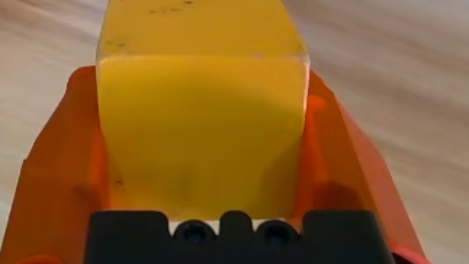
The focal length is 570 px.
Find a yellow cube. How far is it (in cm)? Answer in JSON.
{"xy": [202, 64], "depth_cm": 11.2}
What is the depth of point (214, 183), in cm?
12.4
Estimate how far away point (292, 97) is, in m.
0.12
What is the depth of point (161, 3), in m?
0.13
